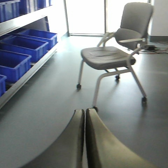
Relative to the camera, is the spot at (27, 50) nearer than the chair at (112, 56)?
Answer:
no
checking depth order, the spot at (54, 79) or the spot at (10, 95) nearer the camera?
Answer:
the spot at (10, 95)
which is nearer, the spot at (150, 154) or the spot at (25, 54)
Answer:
the spot at (150, 154)
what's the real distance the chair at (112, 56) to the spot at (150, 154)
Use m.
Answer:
0.86 m
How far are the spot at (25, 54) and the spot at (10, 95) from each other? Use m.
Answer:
0.65 m
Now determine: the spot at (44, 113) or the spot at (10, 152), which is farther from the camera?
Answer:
the spot at (44, 113)
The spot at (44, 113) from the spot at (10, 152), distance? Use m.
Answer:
0.45 m
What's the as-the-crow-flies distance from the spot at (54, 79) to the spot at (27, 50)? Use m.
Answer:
0.47 m
